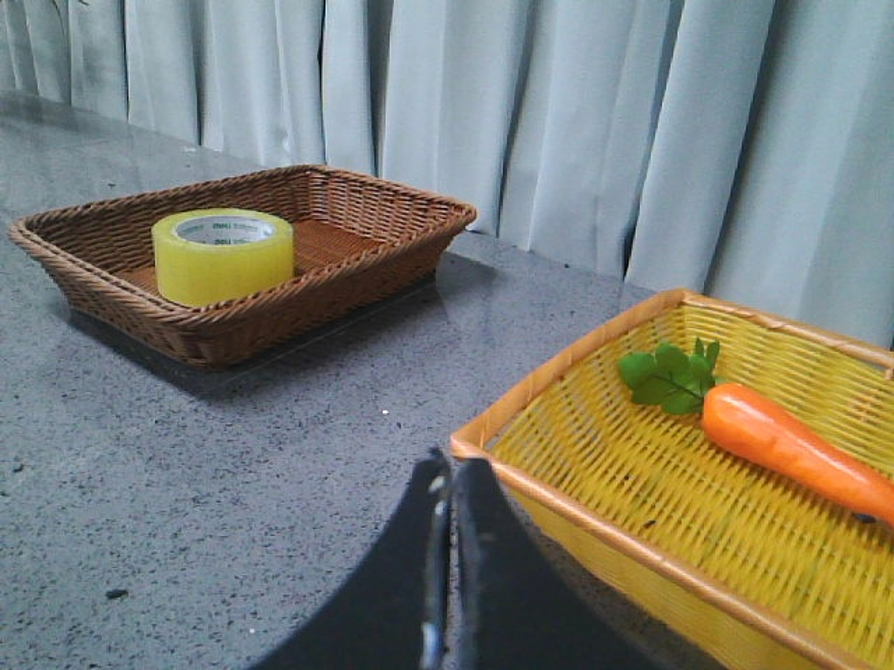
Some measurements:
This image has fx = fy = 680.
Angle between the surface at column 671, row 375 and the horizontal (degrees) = 74
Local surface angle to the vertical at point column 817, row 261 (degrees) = 3
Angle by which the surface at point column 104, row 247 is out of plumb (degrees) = 21
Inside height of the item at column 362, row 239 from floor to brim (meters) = 0.054
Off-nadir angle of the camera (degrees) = 62
